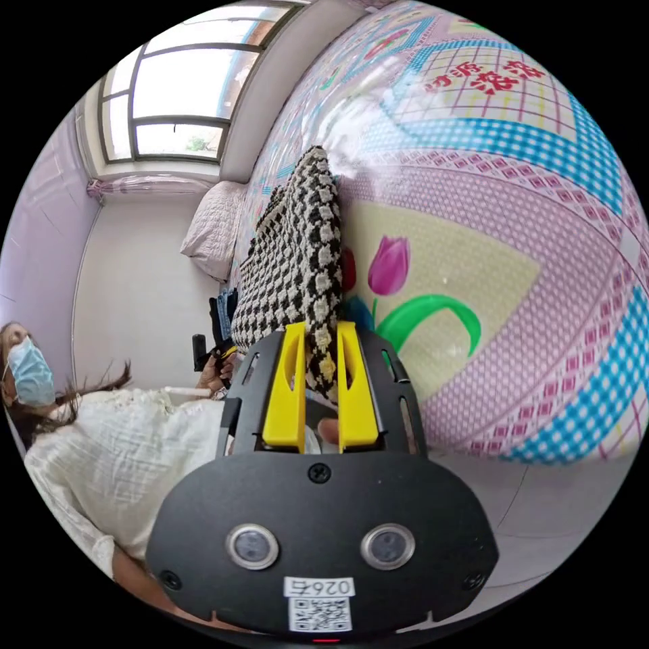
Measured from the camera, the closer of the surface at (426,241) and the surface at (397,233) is the surface at (426,241).
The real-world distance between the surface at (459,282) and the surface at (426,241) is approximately 4.0 cm.
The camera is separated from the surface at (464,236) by 9.5 cm.
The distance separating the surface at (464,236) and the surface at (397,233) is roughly 5.8 cm.
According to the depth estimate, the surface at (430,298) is 12.1 cm from the camera.
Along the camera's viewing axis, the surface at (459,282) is 10.3 cm out.
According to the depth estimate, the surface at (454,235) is 10.1 cm from the camera.
